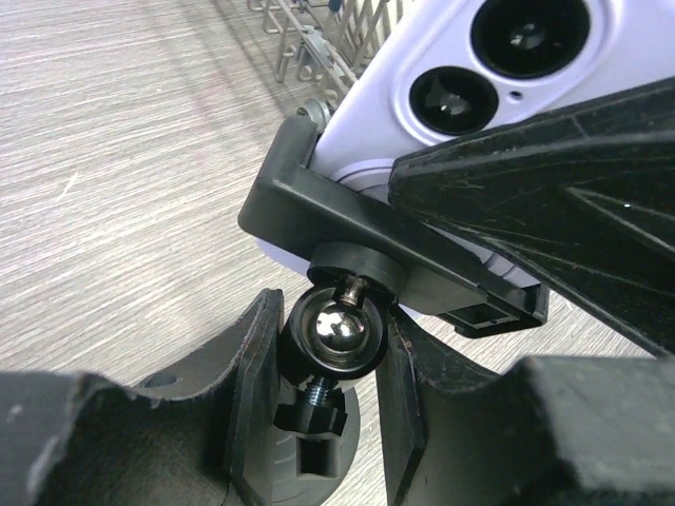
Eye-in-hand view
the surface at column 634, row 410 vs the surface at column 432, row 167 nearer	the surface at column 634, row 410
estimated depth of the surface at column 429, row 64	0.07 meters
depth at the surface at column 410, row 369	0.08 meters
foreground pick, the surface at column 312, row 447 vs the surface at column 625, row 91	the surface at column 625, row 91
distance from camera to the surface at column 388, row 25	0.31 meters
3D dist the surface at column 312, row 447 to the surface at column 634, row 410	0.10 meters
